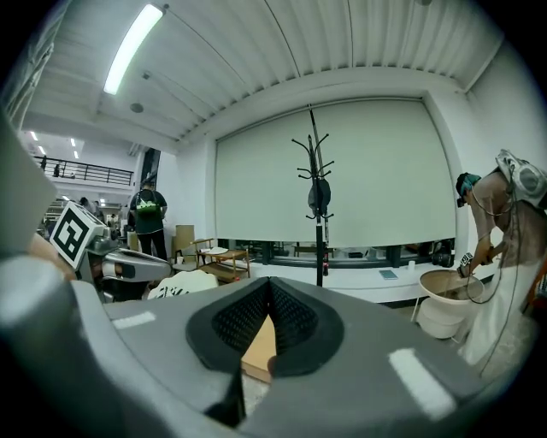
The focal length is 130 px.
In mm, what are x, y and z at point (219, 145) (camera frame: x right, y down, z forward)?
(-940, -1279, 2131)

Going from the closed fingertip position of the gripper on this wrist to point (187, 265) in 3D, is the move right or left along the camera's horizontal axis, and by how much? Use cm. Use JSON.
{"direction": "left", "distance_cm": 113.2}

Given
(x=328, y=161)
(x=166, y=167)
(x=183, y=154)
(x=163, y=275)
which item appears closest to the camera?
(x=163, y=275)

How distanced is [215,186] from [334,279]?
217.6cm

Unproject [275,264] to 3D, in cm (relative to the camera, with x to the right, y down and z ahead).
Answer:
(7.0, 69.0, 172.0)

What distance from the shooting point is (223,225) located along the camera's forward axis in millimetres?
2012

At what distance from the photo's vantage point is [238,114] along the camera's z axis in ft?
5.34

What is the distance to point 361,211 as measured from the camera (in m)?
1.22

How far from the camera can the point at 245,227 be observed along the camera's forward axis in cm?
182.7

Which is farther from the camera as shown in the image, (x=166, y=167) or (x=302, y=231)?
(x=166, y=167)

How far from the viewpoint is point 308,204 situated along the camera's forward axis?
1.06 metres

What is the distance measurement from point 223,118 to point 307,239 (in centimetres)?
216.5

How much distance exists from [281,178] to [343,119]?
110.8 centimetres

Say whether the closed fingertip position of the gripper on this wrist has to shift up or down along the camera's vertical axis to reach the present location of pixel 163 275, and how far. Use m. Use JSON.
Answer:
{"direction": "down", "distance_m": 0.042}

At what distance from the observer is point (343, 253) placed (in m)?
1.50

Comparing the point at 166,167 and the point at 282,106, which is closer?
the point at 282,106

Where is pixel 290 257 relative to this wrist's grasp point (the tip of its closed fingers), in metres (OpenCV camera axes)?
(0.293, 0.564, 1.718)

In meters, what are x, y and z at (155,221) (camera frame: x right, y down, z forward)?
(-1.917, 0.108, 1.741)

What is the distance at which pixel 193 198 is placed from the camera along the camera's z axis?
2079 mm

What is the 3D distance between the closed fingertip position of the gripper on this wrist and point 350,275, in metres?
1.50

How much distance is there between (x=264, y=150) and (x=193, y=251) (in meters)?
1.90

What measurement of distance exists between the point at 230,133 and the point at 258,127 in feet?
1.88

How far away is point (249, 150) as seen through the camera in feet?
6.04

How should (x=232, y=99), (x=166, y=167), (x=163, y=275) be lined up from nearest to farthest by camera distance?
(x=163, y=275)
(x=232, y=99)
(x=166, y=167)

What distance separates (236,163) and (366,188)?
180.7 centimetres

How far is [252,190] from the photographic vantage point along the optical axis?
1790 millimetres

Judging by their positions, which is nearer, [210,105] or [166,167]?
[210,105]
